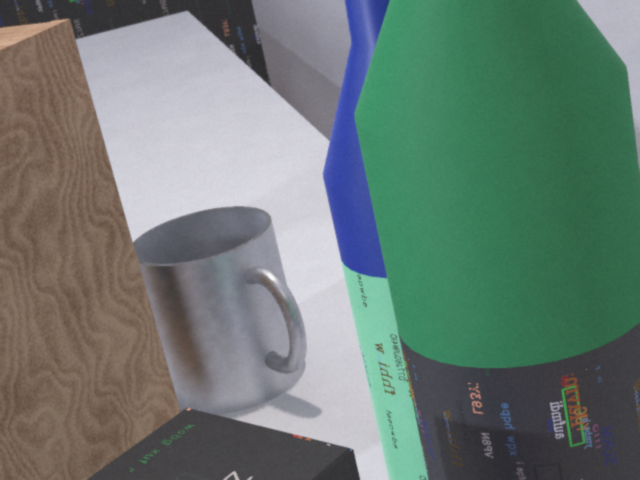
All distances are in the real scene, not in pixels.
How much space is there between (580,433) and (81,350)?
308 millimetres

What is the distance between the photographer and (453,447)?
417 mm

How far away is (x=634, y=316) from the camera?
0.40m

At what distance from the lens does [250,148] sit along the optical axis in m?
1.23

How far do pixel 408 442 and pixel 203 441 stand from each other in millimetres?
174

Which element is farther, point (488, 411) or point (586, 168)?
point (488, 411)

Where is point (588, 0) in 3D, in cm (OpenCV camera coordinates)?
(17.3, -15.4, 80.6)

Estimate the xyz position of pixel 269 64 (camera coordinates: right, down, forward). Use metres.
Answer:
(-0.084, -0.291, 2.068)

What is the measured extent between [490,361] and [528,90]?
3.43 inches

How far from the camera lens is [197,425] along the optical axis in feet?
1.22

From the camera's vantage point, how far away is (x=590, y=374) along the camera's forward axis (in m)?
0.39

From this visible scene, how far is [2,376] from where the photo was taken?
0.58 metres

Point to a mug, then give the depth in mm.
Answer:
(223,308), 709 mm

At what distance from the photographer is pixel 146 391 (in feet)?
2.22

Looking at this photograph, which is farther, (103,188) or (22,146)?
(103,188)

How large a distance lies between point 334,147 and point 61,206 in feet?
0.60

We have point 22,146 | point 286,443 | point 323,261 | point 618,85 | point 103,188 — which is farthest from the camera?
point 323,261

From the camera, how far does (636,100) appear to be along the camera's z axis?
0.78 meters
